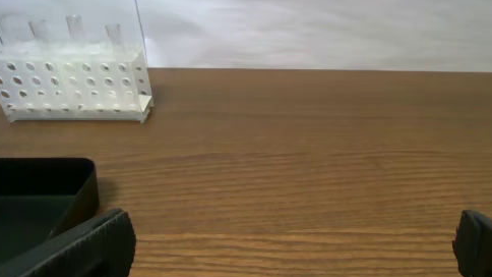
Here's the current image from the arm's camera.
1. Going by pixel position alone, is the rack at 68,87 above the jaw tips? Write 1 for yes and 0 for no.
1
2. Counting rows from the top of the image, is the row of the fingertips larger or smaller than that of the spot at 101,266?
smaller
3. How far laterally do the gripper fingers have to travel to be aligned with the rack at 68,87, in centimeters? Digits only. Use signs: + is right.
-31.0
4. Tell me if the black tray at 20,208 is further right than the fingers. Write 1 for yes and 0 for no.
0
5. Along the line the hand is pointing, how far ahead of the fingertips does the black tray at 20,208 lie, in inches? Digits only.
5.2
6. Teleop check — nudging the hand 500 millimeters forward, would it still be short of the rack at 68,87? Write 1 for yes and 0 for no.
0
